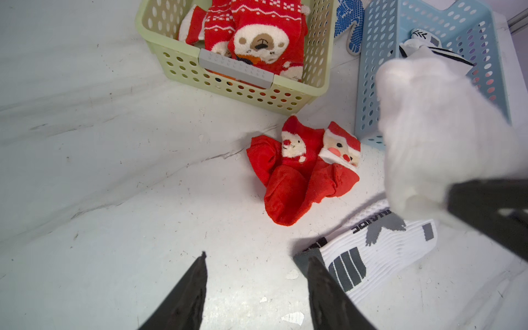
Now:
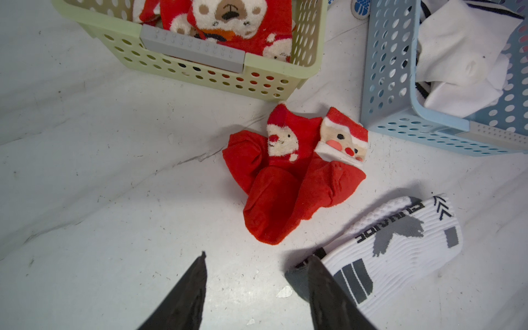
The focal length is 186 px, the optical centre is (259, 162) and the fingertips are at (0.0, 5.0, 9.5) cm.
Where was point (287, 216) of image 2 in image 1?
[299, 204]
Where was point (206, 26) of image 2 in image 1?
[241, 52]
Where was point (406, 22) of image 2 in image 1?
[388, 61]
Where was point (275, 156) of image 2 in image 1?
[288, 157]
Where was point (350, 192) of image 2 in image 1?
[348, 188]
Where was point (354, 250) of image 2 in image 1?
[350, 239]
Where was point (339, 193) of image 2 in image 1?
[340, 186]
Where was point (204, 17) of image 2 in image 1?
[241, 46]
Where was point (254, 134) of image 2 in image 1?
[270, 138]
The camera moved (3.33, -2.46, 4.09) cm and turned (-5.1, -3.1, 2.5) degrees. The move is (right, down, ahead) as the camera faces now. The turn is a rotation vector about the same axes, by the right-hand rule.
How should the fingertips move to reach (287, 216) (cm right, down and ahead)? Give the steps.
Same point in image 1: (299, 204)
Lens distortion: small
With the camera's turn undone = (299, 204) rotated by (5.1, 3.1, -2.5) degrees = (310, 185)
Disparity in y = 185 - 216 = -31 px
Pixels from centre = 185 - 162 = 23 px
Depth = (focal length * move down - pixels from centre * move ahead) / disparity = (186 * (-2.46) - 23 * 4.09) / (-31) = (-457.56 - 94.07) / (-31) = -551.63 / (-31) = 17.8 cm
Right of the camera ~ 2.7 cm
Down from the camera ~ 4.9 cm
Offset = (right, down, depth) - fingertips = (2.7, 4.9, 17.8) - (0.0, 5.0, 9.5) = (2.7, -0.1, 8.3) cm
If I closed now, would that point be between the fingertips? no
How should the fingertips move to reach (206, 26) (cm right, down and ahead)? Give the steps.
Same point in image 1: (241, 52)
Lens distortion: small
With the camera's turn undone = (241, 52) rotated by (5.1, 3.1, -2.5) degrees = (245, 30)
Disparity in x = 245 - 206 = 39 px
Pixels from centre = 245 - 259 = -14 px
Depth = (focal length * move right - pixels from centre * move ahead) / disparity = (186 * 3.33 - (-14) * 4.09) / 39 = (619.38 - (-57.26)) / 39 = 676.64 / 39 = 17.3 cm
Right of the camera ~ -4.9 cm
Down from the camera ~ -11.9 cm
Offset = (right, down, depth) - fingertips = (-4.9, -11.9, 17.3) - (0.0, 5.0, 9.5) = (-4.9, -16.9, 7.8) cm
If I closed now, would that point be between the fingertips? no
